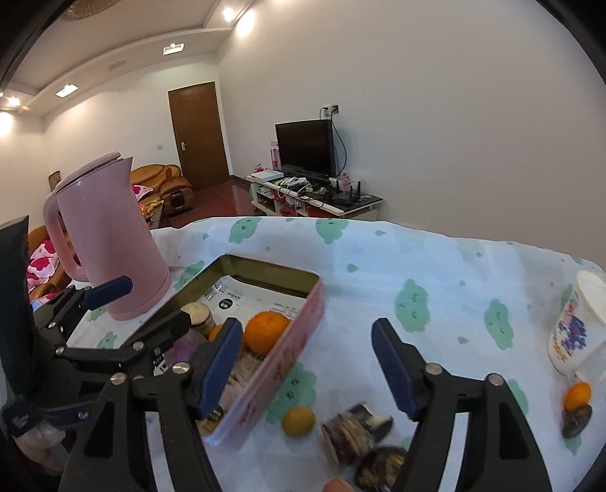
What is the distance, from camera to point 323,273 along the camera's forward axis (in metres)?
0.296

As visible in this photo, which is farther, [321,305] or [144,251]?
[144,251]

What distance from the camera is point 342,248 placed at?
0.968 feet

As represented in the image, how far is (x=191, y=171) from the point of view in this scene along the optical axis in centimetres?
365.0

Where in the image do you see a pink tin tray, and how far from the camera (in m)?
(292, 356), 0.204 m

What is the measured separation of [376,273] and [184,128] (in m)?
4.391

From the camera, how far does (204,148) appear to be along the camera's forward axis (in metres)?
3.608

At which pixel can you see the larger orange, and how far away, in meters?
(266, 335), 0.202 meters

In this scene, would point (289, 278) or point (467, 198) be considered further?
point (467, 198)

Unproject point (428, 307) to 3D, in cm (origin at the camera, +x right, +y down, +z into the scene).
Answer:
(14.7, 5.6, 24.7)

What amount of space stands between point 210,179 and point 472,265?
175.47 inches

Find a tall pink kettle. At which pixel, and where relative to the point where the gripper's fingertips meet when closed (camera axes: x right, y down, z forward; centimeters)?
[110, 242], offset (-26.1, -6.1, 9.9)

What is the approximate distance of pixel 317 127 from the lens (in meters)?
1.517

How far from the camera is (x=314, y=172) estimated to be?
1777 millimetres

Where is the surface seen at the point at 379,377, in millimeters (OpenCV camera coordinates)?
(68, 109, 190)

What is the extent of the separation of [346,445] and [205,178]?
14.803ft

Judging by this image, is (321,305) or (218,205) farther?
(218,205)

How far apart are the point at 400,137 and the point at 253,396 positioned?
4.749 feet

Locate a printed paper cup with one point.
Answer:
(580,326)

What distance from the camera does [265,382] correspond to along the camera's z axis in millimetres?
166

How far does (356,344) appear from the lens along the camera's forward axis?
0.226 metres
